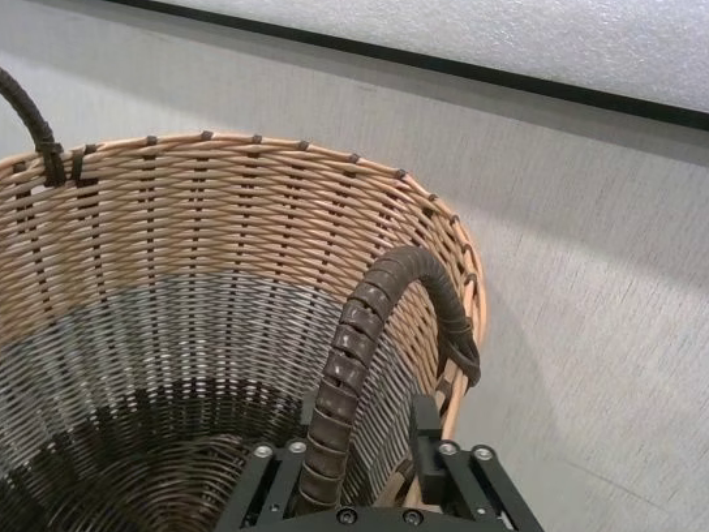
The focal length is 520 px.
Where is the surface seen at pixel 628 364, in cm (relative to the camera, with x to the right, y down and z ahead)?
(25.0, 9.0, 47.3)

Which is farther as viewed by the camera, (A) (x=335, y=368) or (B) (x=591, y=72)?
(B) (x=591, y=72)

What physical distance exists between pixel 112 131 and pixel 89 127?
0.05 meters

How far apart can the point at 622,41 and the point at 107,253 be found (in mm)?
403

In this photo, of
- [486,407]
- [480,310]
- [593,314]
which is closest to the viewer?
[480,310]

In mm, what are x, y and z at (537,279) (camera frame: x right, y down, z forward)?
(172, 13, 490)

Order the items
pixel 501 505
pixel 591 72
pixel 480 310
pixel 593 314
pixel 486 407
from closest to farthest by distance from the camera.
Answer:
1. pixel 501 505
2. pixel 480 310
3. pixel 591 72
4. pixel 593 314
5. pixel 486 407

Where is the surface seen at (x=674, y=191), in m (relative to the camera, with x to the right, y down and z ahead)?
(0.245, -0.057, 0.402)

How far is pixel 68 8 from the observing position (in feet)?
2.24

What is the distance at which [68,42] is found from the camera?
0.71 metres

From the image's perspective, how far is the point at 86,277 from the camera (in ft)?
1.23

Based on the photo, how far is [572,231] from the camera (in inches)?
17.94

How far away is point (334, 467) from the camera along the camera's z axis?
128 millimetres

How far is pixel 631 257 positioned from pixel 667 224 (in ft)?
0.12

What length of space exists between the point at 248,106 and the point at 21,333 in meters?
0.36

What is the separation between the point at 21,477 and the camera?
1.267 feet

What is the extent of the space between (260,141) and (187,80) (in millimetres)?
297

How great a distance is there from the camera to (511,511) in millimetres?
124

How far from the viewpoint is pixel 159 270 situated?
0.41 m

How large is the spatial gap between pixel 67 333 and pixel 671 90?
0.47 m

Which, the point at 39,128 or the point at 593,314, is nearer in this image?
the point at 39,128

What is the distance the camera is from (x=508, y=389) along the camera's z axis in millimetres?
555

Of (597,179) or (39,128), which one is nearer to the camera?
(39,128)
